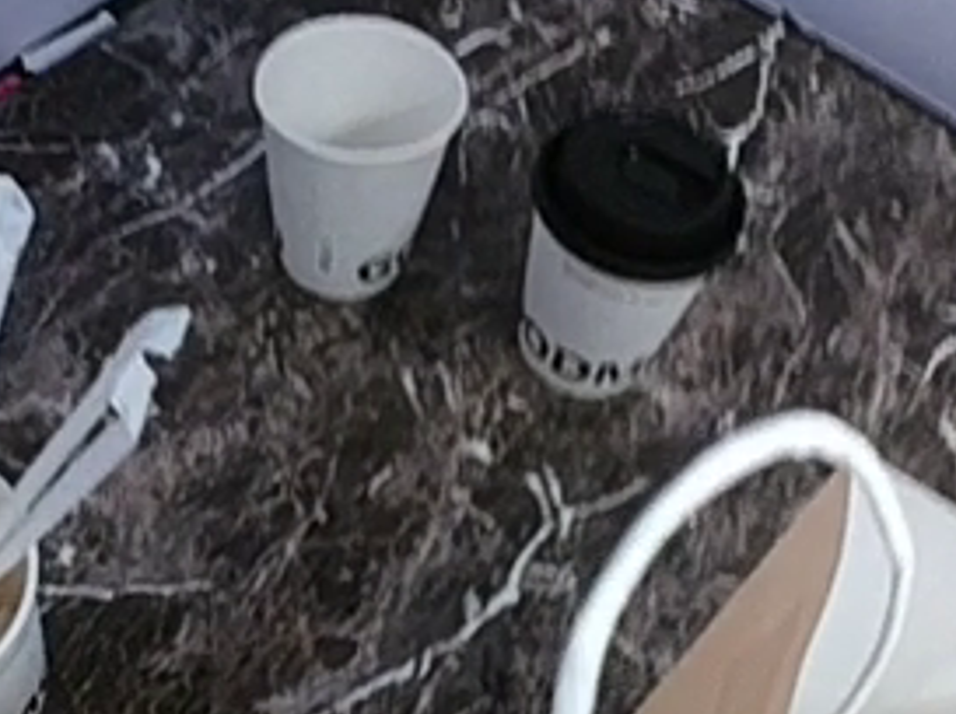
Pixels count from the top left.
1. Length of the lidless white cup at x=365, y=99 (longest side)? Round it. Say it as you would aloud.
thirteen centimetres
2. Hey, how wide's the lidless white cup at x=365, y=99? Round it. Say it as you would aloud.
eight centimetres
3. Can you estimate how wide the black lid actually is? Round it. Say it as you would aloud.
nine centimetres
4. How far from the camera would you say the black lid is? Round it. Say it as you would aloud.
forty-seven centimetres
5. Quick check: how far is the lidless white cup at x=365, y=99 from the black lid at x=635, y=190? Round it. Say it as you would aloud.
thirteen centimetres
